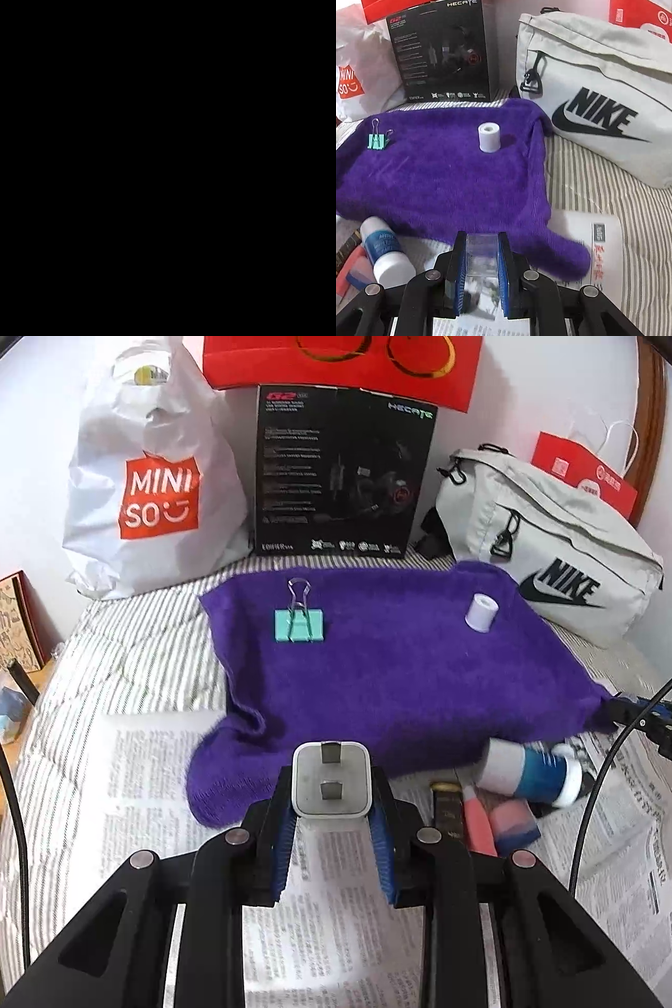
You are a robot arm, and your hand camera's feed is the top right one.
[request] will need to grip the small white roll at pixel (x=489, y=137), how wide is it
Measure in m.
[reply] Looks like 0.028 m.
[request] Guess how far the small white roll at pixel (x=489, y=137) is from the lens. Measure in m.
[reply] Maybe 0.253 m.
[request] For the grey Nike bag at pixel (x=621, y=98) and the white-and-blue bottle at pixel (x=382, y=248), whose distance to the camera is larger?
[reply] The grey Nike bag is more distant.
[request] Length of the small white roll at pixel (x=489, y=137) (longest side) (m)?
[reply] Around 0.043 m, longest side.
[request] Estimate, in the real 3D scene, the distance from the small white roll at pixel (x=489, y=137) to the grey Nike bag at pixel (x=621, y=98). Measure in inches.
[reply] Straight line: 7.2 in.
